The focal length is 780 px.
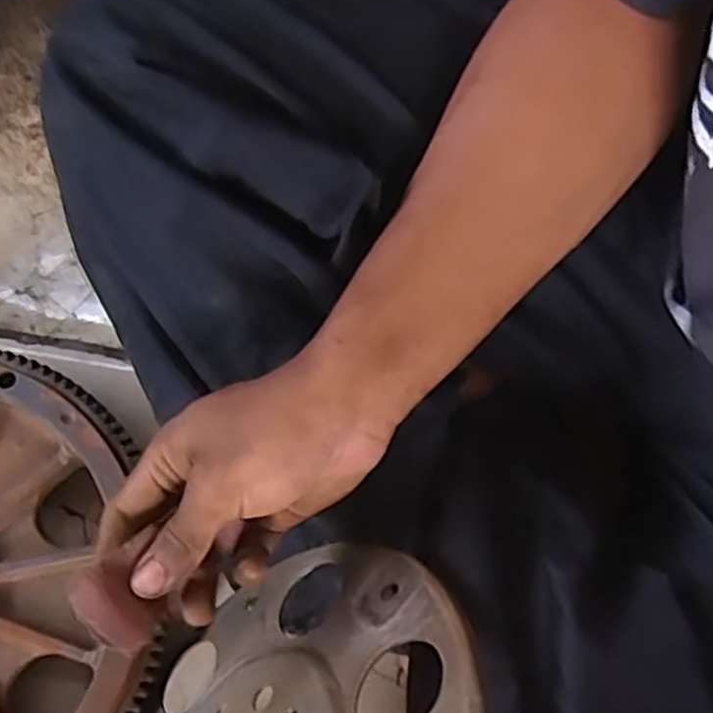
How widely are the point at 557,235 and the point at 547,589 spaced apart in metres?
0.163

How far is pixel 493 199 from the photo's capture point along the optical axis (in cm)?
35.1

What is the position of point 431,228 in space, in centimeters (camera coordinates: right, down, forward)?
(3.1, -5.5, 34.9)

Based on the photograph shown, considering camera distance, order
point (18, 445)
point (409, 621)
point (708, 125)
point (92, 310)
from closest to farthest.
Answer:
point (708, 125) → point (409, 621) → point (18, 445) → point (92, 310)

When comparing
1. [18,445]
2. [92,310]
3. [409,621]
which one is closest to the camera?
[409,621]

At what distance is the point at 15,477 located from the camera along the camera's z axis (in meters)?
0.479

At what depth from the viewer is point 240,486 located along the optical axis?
0.319 meters

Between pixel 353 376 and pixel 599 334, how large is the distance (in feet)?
0.536

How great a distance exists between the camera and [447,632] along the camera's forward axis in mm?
335

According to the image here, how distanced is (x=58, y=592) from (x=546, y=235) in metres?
0.349

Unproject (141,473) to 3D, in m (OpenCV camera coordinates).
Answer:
(-0.102, 0.056, 0.357)

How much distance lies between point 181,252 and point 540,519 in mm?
223

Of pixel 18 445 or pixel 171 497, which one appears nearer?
pixel 171 497

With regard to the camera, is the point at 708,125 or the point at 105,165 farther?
the point at 105,165

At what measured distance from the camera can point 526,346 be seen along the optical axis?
431mm

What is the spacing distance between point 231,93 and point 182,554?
207mm

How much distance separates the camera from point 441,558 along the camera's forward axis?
39.7 cm

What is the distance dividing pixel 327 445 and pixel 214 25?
20.1 centimetres

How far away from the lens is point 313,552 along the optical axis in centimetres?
45.1

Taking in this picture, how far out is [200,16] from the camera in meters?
0.371

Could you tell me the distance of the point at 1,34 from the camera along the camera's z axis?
657 mm

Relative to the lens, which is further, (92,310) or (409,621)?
(92,310)

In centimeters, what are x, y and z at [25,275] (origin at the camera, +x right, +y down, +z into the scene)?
(-25.1, -6.0, 57.5)
